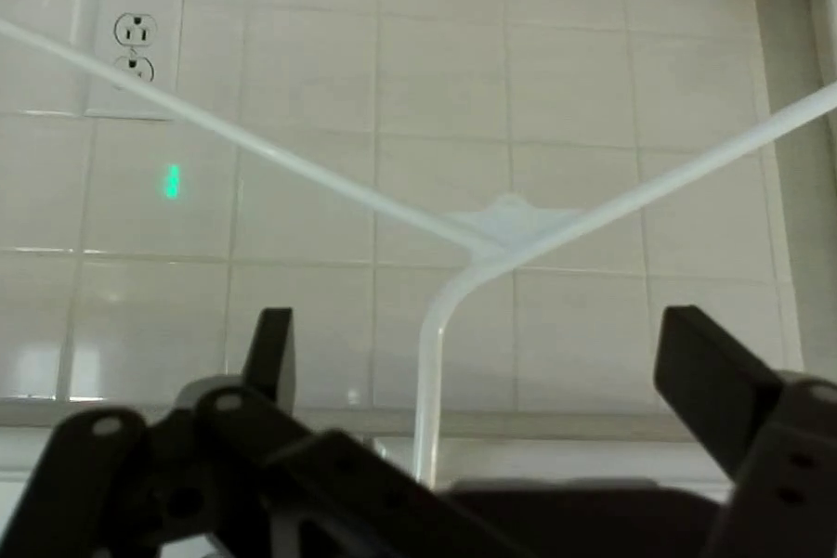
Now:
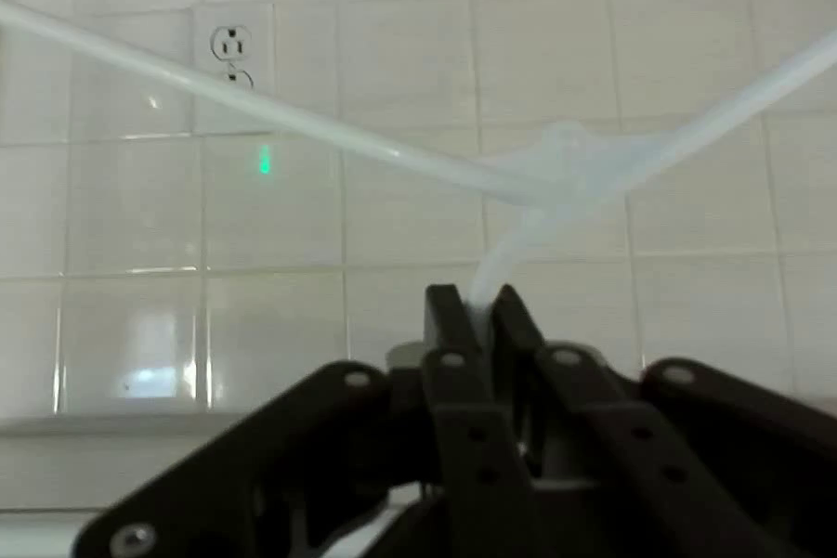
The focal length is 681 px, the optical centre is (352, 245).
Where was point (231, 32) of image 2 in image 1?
[137, 19]
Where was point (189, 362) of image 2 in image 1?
[52, 347]
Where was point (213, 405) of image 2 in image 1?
[76, 393]
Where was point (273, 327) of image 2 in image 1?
[149, 317]
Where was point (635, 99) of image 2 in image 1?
[524, 125]
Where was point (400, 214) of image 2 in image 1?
[292, 213]
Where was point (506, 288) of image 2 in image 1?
on the gripper
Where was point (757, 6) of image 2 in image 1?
[635, 53]
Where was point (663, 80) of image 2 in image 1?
[550, 109]
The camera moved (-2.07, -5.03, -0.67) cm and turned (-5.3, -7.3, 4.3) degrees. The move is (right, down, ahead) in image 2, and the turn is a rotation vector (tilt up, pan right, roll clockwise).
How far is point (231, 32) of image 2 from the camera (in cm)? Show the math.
Match in image 1: (137, 19)
Lens distortion: small
Without the rotation = (137, 19) rotated by (5.3, 7.3, -4.3) degrees = (205, -31)
Shift in y = -31 - 32 = -63 px
Pixels from centre = -31 - 245 = -276 px
Depth = (focal length * move down - pixels from centre * move ahead) / shift = (681 * (-5.03) - (-276) * (-0.67)) / (-63) = (-3425.43 - 184.92) / (-63) = -3610.35 / (-63) = 57.3 cm
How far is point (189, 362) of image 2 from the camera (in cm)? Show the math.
Match in image 1: (52, 347)
Lens distortion: small
Without the rotation = (52, 347) rotated by (5.3, 7.3, -4.3) degrees = (159, 298)
Shift in y = 298 - 362 = -64 px
Pixels from centre = 298 - 245 = 53 px
Depth = (focal length * move down - pixels from centre * move ahead) / shift = (681 * (-5.03) - 53 * (-0.67)) / (-64) = (-3425.43 - (-35.51)) / (-64) = -3389.92 / (-64) = 53.0 cm
